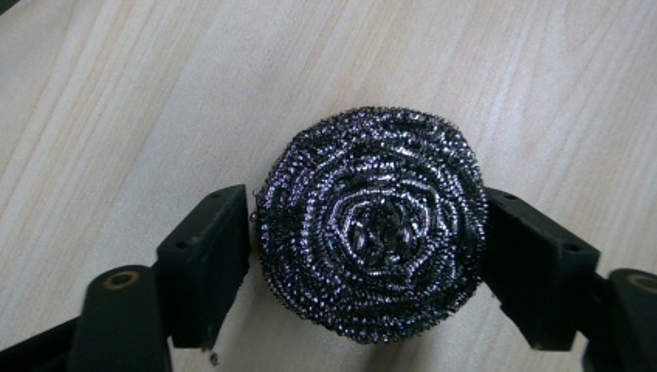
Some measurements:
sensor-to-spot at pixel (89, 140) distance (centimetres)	11.1
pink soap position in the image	no pink soap in this image
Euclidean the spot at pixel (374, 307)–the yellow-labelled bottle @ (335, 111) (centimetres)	not visible
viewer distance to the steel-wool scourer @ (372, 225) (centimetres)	7.5
